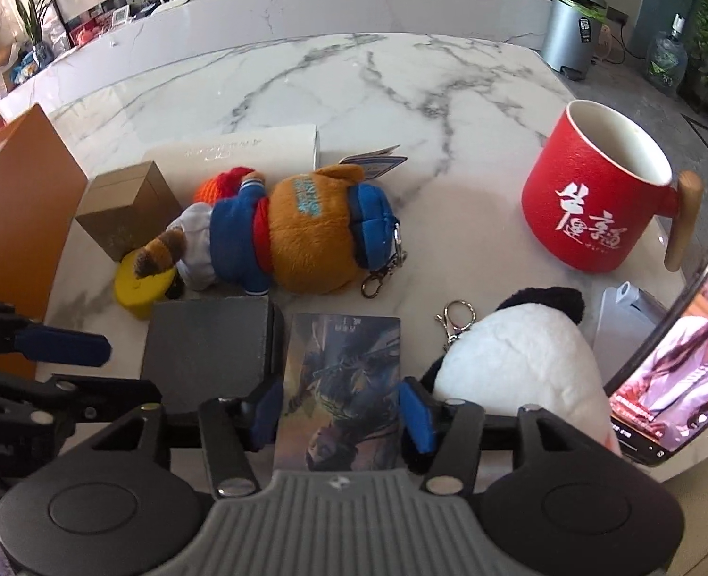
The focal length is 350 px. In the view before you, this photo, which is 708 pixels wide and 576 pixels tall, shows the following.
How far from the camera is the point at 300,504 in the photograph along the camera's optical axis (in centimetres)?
4.9

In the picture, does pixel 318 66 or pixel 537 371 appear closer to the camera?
pixel 537 371

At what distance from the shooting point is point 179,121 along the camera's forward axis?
1.085ft

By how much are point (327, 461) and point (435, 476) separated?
0.10 metres

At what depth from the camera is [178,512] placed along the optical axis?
4.4cm

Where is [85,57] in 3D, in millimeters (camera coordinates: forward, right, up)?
(1172, -1423, 1267)

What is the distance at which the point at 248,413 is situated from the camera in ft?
0.31

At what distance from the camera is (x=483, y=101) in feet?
1.06

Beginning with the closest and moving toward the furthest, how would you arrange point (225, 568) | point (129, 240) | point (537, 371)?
point (225, 568) < point (537, 371) < point (129, 240)

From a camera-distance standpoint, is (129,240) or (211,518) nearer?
(211,518)

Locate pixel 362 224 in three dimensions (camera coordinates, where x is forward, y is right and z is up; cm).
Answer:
(17.8, 0.5, 3.2)

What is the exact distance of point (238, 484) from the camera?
5.5cm

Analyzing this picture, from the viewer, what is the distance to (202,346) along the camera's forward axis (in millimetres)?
167

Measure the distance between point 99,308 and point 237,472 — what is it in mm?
233

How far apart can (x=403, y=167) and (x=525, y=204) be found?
99mm

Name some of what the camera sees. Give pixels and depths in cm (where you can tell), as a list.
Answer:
- phone [678, 375]
- picture card [343, 384]: 16.5 cm
- panda plush [522, 351]: 12.3 cm
- red mug [593, 205]: 16.7 cm

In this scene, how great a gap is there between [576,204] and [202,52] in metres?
1.83

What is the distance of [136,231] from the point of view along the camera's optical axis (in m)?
0.21
